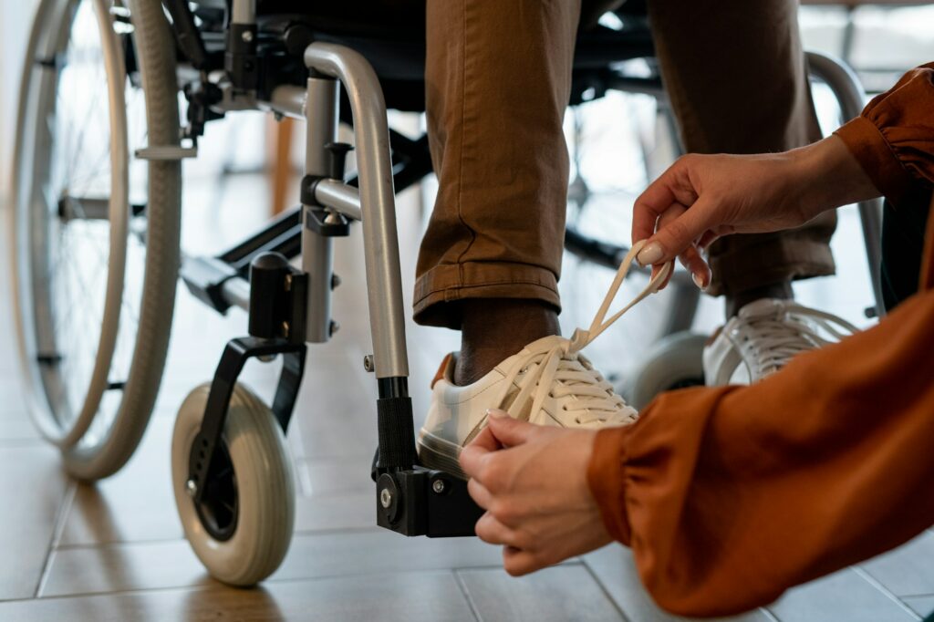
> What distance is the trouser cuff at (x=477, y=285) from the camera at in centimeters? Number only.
153
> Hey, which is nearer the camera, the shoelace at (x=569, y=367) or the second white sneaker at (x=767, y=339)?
shoelace
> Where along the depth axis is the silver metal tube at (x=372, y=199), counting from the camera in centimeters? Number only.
158
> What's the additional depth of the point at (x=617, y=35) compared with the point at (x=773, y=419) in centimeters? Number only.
86
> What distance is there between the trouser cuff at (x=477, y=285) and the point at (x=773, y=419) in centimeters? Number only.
42
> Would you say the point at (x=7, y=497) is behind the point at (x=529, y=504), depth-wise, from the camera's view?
yes
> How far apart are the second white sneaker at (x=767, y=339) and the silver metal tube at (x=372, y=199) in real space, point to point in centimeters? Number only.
53
